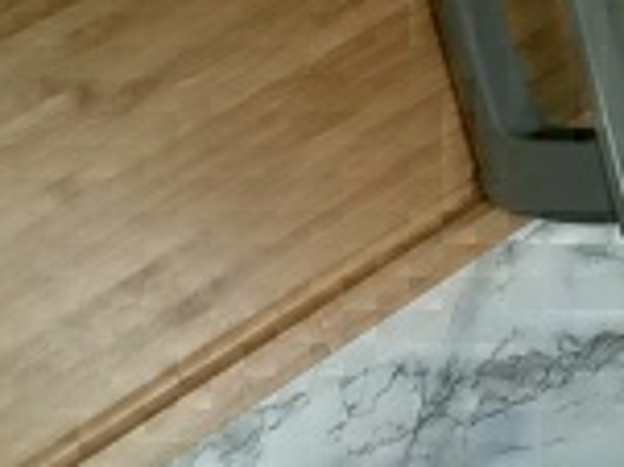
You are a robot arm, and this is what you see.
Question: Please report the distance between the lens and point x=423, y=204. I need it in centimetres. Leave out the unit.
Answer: 41.6

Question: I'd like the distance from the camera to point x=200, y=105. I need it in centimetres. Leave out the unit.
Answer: 40.1

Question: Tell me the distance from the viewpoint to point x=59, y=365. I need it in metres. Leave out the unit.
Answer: 0.392

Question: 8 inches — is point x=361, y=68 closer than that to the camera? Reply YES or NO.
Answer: NO

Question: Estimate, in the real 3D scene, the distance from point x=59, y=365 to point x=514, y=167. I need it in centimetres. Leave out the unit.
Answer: 15.2

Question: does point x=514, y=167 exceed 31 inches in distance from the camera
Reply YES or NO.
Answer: NO

